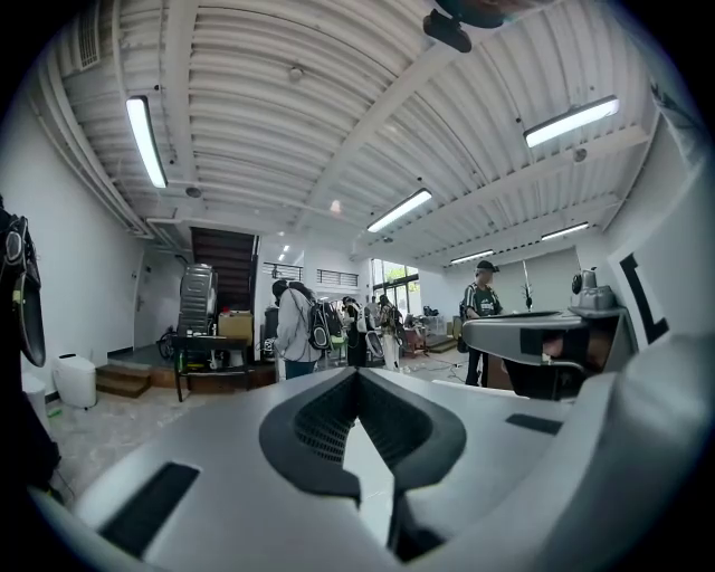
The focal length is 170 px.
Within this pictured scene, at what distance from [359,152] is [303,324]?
192.7 cm

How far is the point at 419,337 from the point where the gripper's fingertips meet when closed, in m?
4.909

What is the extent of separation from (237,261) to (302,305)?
307.8cm

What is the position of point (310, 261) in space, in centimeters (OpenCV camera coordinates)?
(-92.7, -48.7, 329.2)

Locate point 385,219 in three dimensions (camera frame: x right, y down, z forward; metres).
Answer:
(0.459, -1.039, 2.500)

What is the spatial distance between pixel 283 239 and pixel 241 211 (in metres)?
0.922

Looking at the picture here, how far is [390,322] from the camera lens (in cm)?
332.4

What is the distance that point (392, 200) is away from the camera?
2525 millimetres

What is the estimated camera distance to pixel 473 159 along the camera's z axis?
1.559m

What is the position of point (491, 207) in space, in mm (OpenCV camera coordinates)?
(2465, -1452, 2448)

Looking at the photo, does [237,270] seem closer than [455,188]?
No

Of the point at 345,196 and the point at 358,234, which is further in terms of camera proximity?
the point at 358,234

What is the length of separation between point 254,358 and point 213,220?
2487mm

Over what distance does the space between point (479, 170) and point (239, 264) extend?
4750 millimetres

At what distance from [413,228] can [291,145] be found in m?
2.668

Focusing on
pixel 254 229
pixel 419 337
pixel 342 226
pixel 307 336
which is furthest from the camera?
pixel 419 337

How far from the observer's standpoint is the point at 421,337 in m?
4.498

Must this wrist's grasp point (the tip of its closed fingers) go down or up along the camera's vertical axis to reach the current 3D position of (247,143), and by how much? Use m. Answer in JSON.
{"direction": "up", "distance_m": 1.619}

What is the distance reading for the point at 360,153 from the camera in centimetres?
166.0

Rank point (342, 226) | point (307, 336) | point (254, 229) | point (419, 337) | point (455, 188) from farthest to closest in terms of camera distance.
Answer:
1. point (419, 337)
2. point (342, 226)
3. point (254, 229)
4. point (455, 188)
5. point (307, 336)

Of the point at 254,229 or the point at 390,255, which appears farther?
the point at 390,255

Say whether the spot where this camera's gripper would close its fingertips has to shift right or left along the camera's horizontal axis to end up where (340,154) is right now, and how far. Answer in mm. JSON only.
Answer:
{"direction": "left", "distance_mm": 185}

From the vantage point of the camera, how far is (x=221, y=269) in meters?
3.253

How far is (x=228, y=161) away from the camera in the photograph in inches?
58.09

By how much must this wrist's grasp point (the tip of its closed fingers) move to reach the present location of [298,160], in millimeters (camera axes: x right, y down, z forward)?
(-696, -1565, 1582)

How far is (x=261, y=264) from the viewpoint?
307.7cm

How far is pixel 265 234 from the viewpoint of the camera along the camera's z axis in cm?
285.5
